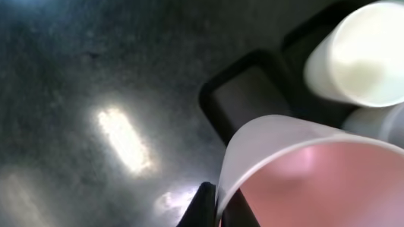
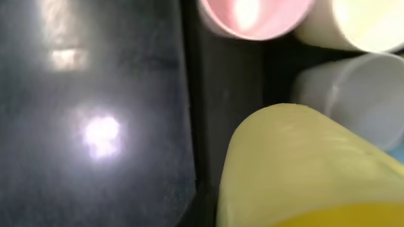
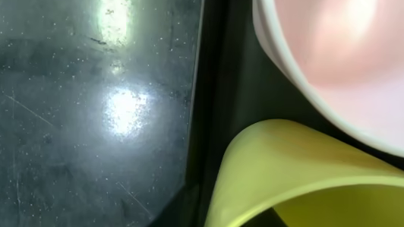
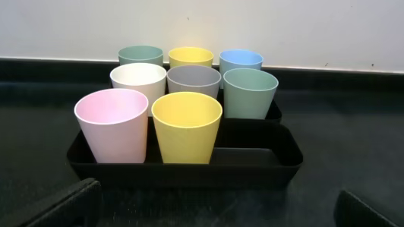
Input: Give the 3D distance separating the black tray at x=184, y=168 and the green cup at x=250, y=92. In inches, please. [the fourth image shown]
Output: approximately 5.4 inches
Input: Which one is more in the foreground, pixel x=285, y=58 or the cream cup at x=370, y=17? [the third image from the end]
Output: the cream cup at x=370, y=17
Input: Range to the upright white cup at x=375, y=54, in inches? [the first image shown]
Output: approximately 7.6 inches
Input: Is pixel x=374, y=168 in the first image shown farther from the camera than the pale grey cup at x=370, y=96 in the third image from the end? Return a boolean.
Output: false
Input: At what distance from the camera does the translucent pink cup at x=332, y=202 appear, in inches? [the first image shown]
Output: approximately 5.1 inches
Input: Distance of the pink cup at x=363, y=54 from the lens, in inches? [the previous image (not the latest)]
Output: approximately 4.6 inches
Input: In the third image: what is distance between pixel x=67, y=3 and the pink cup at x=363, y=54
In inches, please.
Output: approximately 5.8 inches
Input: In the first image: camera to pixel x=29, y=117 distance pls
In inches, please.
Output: approximately 10.9 inches
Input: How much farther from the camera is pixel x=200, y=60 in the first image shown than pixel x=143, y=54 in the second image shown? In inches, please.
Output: 1.7 inches
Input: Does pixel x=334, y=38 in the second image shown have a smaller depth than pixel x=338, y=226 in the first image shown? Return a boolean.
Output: false
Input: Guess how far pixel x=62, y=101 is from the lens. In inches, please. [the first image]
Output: approximately 10.9 inches
